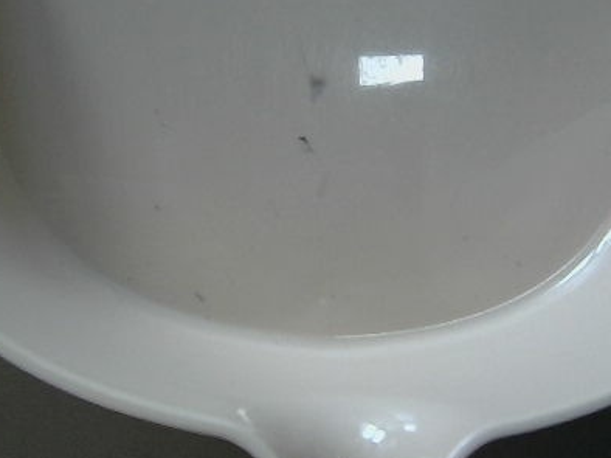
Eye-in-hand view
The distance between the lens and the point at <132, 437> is 24.3 cm.
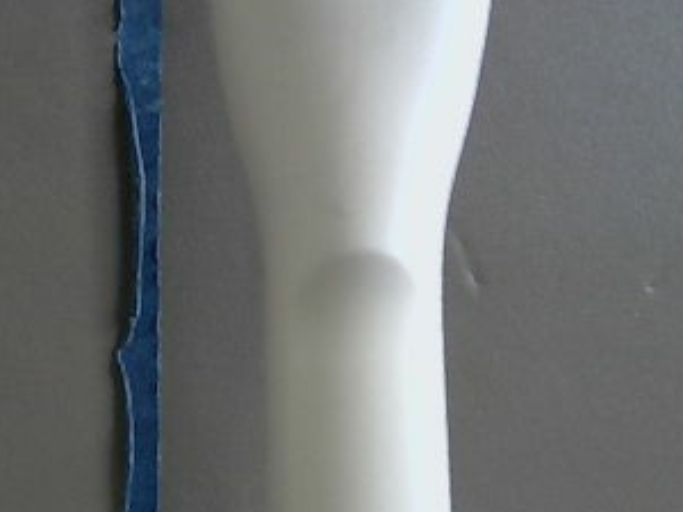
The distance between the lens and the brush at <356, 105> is 12.2 cm.
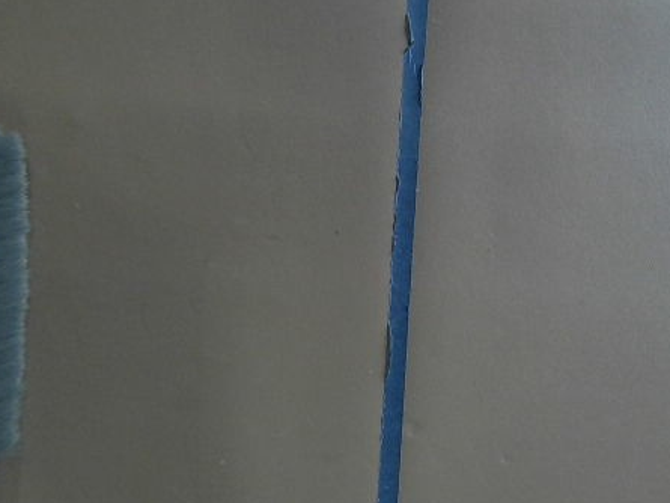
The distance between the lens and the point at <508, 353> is 33.7 cm.
